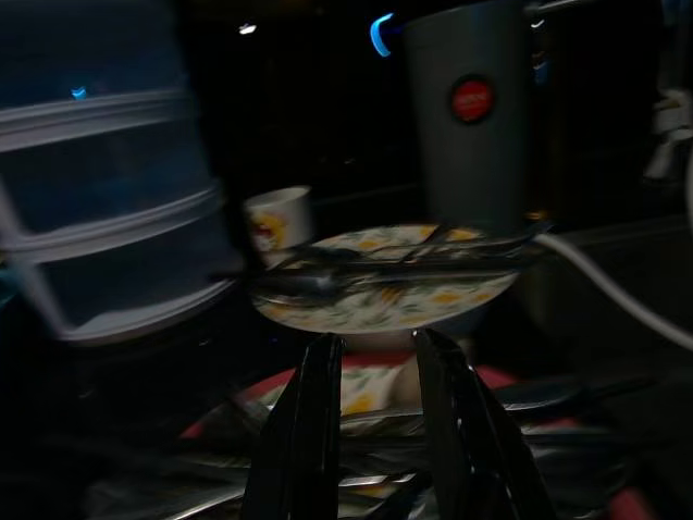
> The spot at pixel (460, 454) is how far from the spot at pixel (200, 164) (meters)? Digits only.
0.524
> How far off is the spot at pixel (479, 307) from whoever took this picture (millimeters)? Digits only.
271
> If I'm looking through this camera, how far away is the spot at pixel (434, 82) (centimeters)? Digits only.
42.3
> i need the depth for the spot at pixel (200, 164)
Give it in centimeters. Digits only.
53.3
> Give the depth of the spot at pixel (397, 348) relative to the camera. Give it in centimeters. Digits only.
26.5
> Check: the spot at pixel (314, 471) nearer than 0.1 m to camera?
Yes
